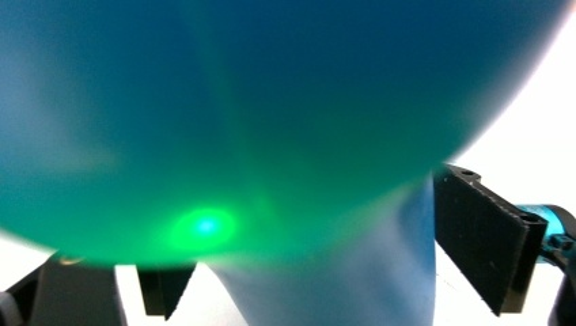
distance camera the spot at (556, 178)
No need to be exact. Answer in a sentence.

The camera is 16 centimeters from the spot at (556, 178).

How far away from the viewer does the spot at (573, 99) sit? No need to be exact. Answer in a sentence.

The spot at (573, 99) sits about 19 centimeters away.

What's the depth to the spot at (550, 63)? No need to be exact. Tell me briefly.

Roughly 22 centimeters from the viewpoint.

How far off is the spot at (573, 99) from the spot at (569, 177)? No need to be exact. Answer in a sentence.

The distance is about 7 centimeters.

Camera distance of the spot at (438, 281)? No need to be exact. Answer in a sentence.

The spot at (438, 281) sits about 14 centimeters away.

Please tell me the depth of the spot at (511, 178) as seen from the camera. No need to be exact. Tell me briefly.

Depth: 16 centimeters.

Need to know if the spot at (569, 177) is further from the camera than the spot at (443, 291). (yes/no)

yes

